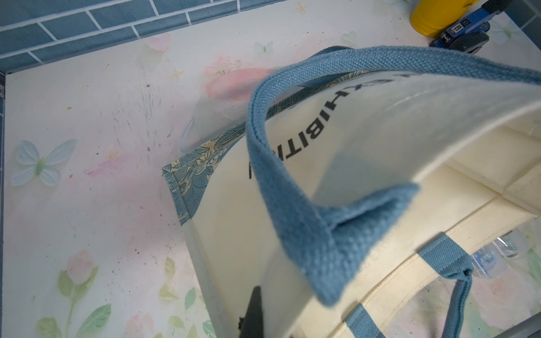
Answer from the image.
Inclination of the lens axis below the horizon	70°
